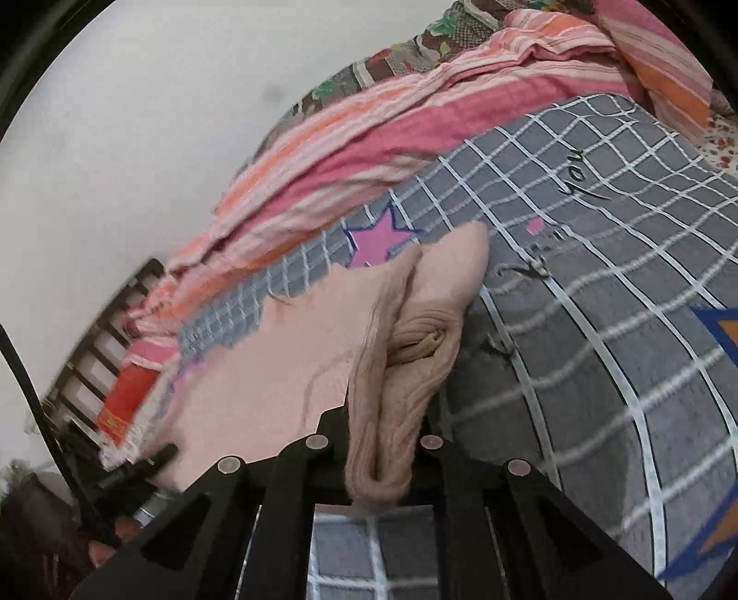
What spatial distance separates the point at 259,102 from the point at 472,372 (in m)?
0.824

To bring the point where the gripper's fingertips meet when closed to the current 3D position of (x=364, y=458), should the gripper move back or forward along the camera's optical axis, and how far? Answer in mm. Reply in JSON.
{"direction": "back", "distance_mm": 56}

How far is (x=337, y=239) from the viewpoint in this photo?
0.397 metres

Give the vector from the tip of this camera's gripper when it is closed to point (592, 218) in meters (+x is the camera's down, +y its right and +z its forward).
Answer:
(-0.110, 0.165, 0.033)

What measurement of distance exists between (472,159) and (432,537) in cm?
35.4

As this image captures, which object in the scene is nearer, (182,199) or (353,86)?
(353,86)

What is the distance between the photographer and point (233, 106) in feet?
1.871

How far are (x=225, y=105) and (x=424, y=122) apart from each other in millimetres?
641

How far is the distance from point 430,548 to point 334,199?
0.437 m

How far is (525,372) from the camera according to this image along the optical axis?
118 millimetres

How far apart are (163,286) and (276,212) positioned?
0.611m

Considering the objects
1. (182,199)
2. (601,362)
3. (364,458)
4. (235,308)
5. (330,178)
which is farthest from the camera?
(182,199)

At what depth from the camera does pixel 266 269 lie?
1.583 feet

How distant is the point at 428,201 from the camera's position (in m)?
0.325

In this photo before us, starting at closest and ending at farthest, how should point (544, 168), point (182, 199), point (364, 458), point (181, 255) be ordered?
1. point (364, 458)
2. point (544, 168)
3. point (181, 255)
4. point (182, 199)

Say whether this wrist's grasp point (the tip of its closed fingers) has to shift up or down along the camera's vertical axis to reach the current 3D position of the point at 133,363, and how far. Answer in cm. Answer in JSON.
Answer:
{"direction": "down", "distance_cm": 13.5}

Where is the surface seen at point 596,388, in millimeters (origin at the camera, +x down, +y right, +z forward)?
(30, 91, 87)

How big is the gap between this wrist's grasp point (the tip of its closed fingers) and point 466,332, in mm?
68

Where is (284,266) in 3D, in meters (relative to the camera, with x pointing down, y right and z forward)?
(-0.081, -0.149, 0.454)

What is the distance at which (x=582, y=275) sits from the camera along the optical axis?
0.131 metres

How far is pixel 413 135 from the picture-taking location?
0.328 meters

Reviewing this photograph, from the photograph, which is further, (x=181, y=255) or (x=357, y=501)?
(x=181, y=255)

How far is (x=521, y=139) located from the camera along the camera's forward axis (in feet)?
0.810

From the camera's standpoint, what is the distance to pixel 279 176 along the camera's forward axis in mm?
413

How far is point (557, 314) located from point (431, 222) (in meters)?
0.208

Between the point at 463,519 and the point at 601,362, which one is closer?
the point at 463,519

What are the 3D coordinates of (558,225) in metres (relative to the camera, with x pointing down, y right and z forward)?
(-0.070, 0.144, 0.182)
